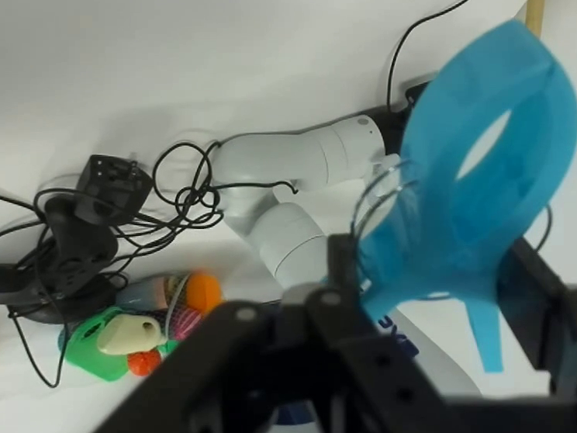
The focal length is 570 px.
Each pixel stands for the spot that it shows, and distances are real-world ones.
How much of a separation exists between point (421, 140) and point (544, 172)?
3.1 centimetres

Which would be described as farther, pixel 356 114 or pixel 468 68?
pixel 356 114

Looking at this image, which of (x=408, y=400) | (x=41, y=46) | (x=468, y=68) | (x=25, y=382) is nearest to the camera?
(x=408, y=400)

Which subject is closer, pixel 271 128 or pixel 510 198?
pixel 510 198

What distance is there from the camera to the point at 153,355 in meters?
0.85

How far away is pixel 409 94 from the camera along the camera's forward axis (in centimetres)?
71.9

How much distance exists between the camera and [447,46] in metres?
0.71

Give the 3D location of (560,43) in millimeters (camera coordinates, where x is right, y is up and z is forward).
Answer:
(338, 216, 683)

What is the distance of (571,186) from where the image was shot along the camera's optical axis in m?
0.69

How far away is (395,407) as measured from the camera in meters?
0.09

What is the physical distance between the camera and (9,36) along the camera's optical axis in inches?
17.57

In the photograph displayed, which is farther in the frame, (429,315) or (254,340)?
(429,315)

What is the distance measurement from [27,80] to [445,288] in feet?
1.45

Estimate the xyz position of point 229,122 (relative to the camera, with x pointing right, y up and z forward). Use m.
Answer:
(-0.067, 0.107, 0.645)

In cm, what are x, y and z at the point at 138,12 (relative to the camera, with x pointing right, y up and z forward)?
(-12.5, 17.2, 47.8)

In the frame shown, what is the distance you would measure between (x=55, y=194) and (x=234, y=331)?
1.803ft

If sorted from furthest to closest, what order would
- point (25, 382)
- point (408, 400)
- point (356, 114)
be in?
point (25, 382), point (356, 114), point (408, 400)

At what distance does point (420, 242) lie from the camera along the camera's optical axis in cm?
14.7

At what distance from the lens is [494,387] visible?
85.9cm

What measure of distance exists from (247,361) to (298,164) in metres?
0.57

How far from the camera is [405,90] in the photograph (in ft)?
2.45

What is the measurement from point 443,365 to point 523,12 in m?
0.47

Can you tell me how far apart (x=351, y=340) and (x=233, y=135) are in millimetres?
579
